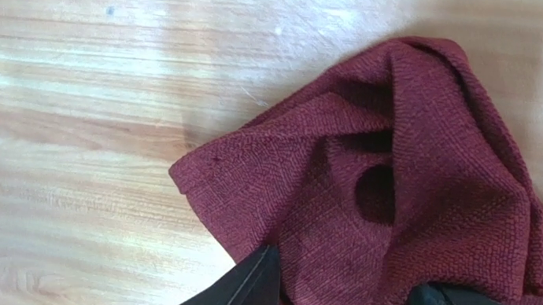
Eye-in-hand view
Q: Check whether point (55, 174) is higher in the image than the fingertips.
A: Yes.
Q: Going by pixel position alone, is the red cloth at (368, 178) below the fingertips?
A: No.
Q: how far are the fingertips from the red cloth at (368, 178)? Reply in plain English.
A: About 26 mm.
